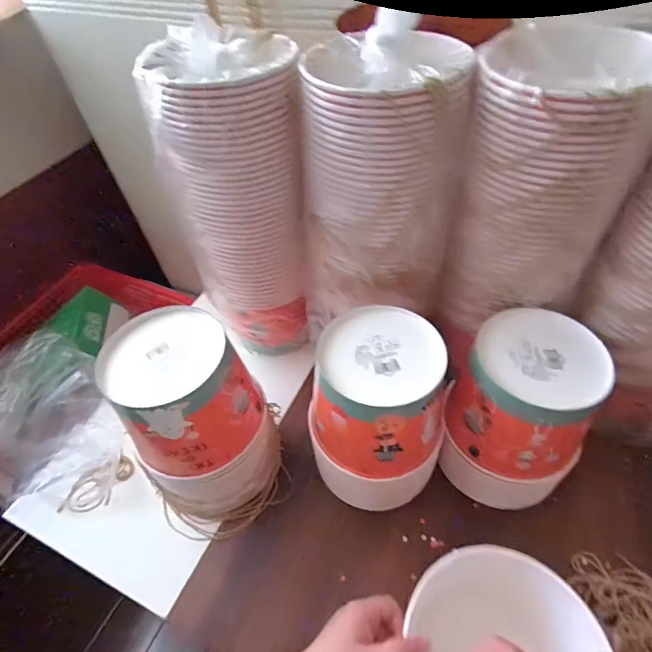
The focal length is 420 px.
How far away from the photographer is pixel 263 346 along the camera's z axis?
712mm

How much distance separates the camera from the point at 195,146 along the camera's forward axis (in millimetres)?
455

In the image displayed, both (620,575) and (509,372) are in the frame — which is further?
(620,575)

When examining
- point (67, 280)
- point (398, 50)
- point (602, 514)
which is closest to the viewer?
point (398, 50)

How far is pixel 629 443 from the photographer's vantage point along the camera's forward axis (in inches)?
21.04

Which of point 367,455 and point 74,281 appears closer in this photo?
point 367,455

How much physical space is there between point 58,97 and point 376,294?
0.872 m

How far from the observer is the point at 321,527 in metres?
0.535

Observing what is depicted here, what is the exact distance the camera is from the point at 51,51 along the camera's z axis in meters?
0.846

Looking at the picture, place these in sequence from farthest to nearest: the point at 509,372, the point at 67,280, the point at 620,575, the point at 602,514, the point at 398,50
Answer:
the point at 67,280 → the point at 602,514 → the point at 620,575 → the point at 509,372 → the point at 398,50

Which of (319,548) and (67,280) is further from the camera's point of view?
(67,280)

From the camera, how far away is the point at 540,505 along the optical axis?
0.546 metres

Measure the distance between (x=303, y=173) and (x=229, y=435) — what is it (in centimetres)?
30.9

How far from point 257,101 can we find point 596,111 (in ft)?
0.996

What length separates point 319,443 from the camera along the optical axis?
0.505m

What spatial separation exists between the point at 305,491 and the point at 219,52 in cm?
52.8

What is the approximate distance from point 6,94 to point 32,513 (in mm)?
805

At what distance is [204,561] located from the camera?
0.519m

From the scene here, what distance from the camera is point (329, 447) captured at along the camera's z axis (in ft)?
1.600

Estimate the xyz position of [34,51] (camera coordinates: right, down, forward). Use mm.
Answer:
(-587, -552, 848)

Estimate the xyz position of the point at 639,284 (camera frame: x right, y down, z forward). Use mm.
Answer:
(314, -41, 423)

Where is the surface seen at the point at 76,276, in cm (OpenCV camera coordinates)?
(-59.4, -11.8, 100.2)

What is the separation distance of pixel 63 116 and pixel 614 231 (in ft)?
3.503
